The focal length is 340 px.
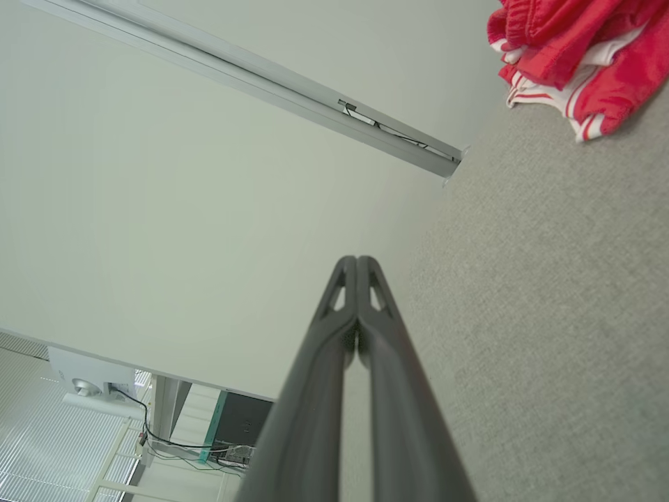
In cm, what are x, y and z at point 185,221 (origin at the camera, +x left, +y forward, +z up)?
(33.6, 79.4, 6.8)

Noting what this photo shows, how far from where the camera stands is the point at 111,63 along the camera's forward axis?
605mm

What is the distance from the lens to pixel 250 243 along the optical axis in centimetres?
81.7

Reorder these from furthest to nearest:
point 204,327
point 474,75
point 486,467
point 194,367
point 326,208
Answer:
point 194,367
point 204,327
point 326,208
point 474,75
point 486,467

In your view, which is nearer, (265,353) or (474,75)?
(474,75)

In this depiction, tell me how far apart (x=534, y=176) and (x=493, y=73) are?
43.9 cm

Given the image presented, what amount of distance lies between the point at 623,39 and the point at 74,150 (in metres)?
0.878

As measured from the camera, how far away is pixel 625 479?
0.400 ft

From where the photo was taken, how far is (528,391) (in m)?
0.177

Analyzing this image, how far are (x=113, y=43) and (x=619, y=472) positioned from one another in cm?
80.9

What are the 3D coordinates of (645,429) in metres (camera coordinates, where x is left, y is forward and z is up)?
(-0.122, 0.120, -0.070)

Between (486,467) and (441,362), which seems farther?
(441,362)

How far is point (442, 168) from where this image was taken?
0.675 m

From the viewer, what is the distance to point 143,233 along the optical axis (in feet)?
2.706

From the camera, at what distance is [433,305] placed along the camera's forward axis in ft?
0.994

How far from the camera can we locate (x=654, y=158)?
14.8cm

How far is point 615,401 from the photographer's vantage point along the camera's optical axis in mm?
133

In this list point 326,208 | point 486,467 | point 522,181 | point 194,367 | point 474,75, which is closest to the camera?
point 486,467

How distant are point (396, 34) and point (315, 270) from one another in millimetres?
532

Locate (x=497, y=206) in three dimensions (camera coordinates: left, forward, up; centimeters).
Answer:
(-13.0, 26.1, 3.6)

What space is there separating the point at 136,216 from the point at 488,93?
78.2 centimetres

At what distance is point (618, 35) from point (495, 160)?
13.2cm

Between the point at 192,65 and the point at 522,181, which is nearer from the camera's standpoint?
the point at 522,181
